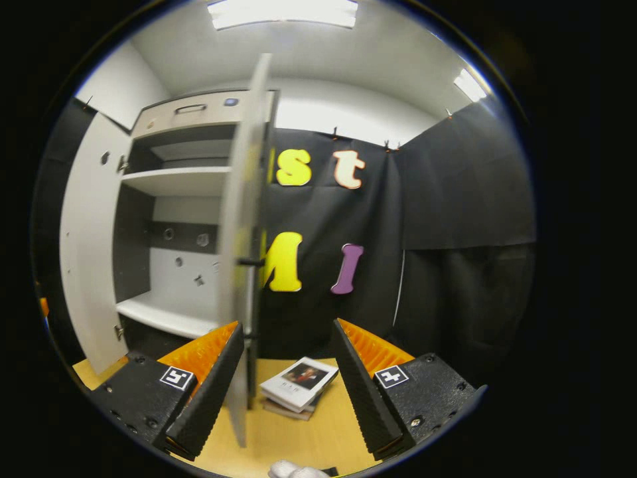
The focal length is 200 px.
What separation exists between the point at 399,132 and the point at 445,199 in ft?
2.473

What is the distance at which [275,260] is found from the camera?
95.2 centimetres

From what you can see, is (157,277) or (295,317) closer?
(157,277)

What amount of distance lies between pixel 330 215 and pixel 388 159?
0.613 m

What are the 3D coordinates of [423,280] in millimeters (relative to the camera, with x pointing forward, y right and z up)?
(952, 582, -234)

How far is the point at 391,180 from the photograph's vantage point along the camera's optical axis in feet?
3.654

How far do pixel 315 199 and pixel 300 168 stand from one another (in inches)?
8.49

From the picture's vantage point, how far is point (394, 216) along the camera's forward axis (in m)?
1.096

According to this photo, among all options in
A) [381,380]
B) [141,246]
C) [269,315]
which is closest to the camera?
[381,380]

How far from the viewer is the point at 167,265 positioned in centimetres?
56.1

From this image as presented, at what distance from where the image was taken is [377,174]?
43.10 inches

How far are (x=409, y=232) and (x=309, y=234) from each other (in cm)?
57.5

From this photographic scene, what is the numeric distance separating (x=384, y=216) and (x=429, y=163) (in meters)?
0.492

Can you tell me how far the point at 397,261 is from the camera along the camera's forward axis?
108.5 cm

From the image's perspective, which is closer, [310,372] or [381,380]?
[381,380]

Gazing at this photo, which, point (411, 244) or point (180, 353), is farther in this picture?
point (411, 244)

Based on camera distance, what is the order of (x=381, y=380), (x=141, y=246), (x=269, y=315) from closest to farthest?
1. (x=381, y=380)
2. (x=141, y=246)
3. (x=269, y=315)

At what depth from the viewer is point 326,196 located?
3.386 ft

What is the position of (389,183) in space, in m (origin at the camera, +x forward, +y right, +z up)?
(1.115, 0.446, 0.383)

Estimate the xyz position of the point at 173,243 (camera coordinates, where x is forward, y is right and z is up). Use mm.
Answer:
(569, -501, -7)

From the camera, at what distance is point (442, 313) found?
80.2cm

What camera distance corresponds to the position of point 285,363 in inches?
28.51

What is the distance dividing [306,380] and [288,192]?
0.948 metres
